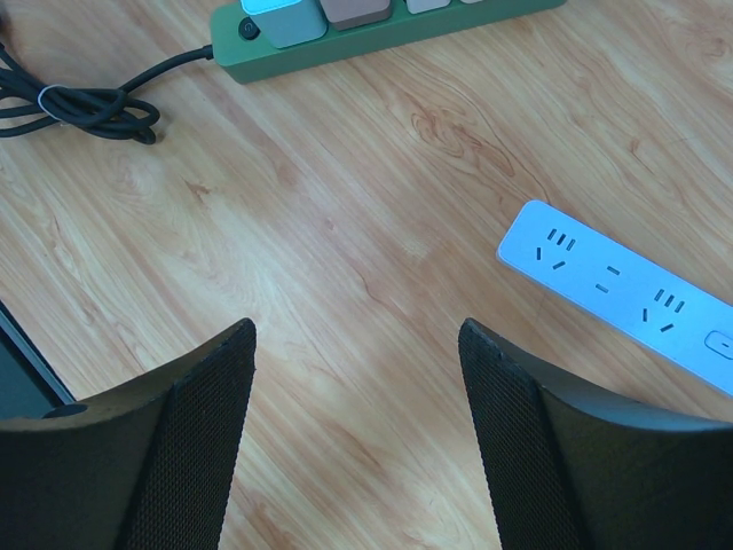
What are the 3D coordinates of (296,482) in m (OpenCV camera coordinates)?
(-0.049, 0.158, 0.332)

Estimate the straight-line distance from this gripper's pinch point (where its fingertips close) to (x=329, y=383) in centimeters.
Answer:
19.0

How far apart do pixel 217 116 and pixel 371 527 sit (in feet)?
1.09

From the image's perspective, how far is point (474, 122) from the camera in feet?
1.01

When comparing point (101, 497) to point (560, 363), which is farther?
point (560, 363)

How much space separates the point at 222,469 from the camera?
11.3 cm

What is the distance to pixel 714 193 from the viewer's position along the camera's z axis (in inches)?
10.90

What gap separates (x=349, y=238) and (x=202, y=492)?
23.9 centimetres

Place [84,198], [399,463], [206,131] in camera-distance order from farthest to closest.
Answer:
1. [84,198]
2. [206,131]
3. [399,463]

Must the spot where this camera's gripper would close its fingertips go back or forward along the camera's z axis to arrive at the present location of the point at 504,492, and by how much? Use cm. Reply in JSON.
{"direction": "back", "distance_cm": 4.3}

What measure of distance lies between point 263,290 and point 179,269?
0.07 metres

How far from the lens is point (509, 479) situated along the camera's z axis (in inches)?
4.05

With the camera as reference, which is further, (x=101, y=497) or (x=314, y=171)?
(x=314, y=171)

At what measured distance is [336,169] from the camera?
32.7 cm

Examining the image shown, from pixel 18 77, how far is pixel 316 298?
295 millimetres

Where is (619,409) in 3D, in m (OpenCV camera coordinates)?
(0.045, 0.024, 0.076)

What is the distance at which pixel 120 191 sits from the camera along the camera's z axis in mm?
364

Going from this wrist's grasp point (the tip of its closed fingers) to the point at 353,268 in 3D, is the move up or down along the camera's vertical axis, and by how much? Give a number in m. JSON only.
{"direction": "up", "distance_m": 0.023}

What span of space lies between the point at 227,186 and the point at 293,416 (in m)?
0.18

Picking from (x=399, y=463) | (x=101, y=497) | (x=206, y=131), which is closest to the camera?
(x=101, y=497)

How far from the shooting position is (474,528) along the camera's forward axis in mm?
305

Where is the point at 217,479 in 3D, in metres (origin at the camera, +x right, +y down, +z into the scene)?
(-0.036, 0.051, 0.109)

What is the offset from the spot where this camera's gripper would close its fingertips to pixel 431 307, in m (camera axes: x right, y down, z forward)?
(0.050, 0.004, 0.164)

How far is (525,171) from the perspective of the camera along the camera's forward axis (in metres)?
0.30

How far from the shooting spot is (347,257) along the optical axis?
1.067ft

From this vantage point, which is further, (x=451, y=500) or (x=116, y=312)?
(x=116, y=312)

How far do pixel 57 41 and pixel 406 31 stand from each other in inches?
11.99
